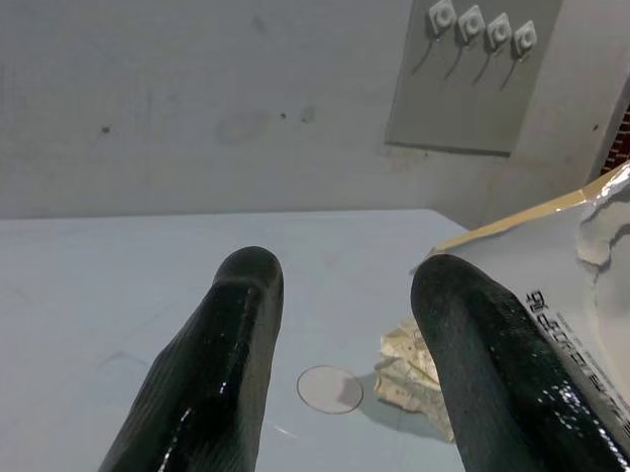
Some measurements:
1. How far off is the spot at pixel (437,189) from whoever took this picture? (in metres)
0.851 m.
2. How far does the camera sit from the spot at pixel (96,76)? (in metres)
0.548 m.
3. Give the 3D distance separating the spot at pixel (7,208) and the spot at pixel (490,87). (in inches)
32.6 in.
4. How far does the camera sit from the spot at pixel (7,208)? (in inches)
22.2 in.
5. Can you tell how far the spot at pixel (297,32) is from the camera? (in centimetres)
61.9 cm.
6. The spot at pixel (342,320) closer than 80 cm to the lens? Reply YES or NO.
YES.
